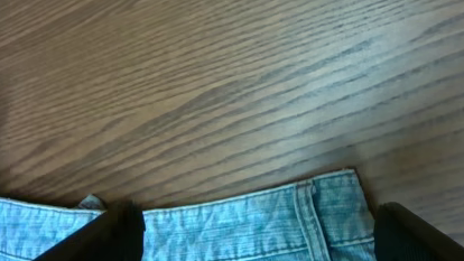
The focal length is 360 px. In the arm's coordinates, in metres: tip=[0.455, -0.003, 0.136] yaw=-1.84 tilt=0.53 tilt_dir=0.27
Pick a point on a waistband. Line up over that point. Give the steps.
Waistband: pixel (302, 216)
Going straight down, the gripper lands at: (323, 147)
Offset right in the picture ≈ -0.012 m
Offset up in the picture ≈ -0.043 m
Picture right, in the arm's axes = (cos(yaw), sin(yaw)) = (cos(-1.84), sin(-1.84)) = (-0.266, -0.964)
Picture up, in the arm's axes = (-sin(yaw), cos(yaw)) = (0.964, -0.266)
Move = offset right × picture right + offset up × picture up = -0.012 × (-0.266, -0.964) + (-0.043) × (0.964, -0.266) = (-0.038, 0.023) m
New position = tip + move = (0.455, -0.003) + (-0.038, 0.023) = (0.417, 0.020) m
Length of the move = √((-0.038)² + 0.023²) = 0.044 m
Lined up to begin with (within 0.02 m)? 0.044 ≥ 0.02, so no
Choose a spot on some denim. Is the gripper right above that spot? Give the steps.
Denim: pixel (279, 239)
Going straight down, the gripper lands at: (323, 147)
Offset right in the picture ≈ -0.026 m
Offset up in the picture ≈ -0.057 m
Picture right, in the arm's axes = (cos(yaw), sin(yaw)) = (cos(-1.84), sin(-1.84)) = (-0.266, -0.964)
Picture up, in the arm's axes = (-sin(yaw), cos(yaw)) = (0.964, -0.266)
Move = offset right × picture right + offset up × picture up = -0.026 × (-0.266, -0.964) + (-0.057) × (0.964, -0.266) = (-0.048, 0.040) m
New position = tip + move = (0.455, -0.003) + (-0.048, 0.040) = (0.407, 0.037) m
Length of the move = √((-0.048)² + 0.040²) = 0.062 m
Lined up (within 0.02 m)? 0.062 ≥ 0.02, so no
